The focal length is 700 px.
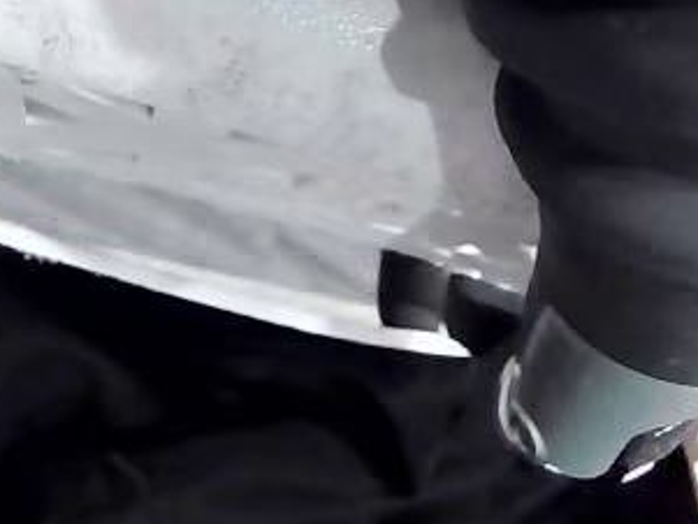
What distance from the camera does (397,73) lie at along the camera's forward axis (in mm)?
70

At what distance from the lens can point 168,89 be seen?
7.2 centimetres

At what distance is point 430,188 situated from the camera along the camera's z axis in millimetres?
80

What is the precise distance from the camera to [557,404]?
0.08 metres

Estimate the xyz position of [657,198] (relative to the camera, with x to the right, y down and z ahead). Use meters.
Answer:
(0.025, -0.005, 0.057)

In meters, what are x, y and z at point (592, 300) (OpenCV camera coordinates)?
(0.024, 0.004, 0.068)

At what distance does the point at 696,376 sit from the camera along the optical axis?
69 millimetres

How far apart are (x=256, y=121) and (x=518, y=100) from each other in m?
0.03

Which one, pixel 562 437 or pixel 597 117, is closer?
pixel 597 117

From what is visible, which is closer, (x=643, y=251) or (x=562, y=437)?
(x=643, y=251)

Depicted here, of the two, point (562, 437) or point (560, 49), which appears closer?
point (560, 49)

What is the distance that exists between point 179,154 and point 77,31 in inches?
0.78

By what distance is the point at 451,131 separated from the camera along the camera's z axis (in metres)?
0.07

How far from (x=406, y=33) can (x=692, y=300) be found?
3.6cm

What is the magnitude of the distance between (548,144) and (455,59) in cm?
1.4

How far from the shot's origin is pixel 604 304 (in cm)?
6.7

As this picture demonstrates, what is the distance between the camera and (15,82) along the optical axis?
0.08m

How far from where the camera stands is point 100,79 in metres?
0.07

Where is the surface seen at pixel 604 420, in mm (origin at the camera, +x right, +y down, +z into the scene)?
(29, 18, 81)
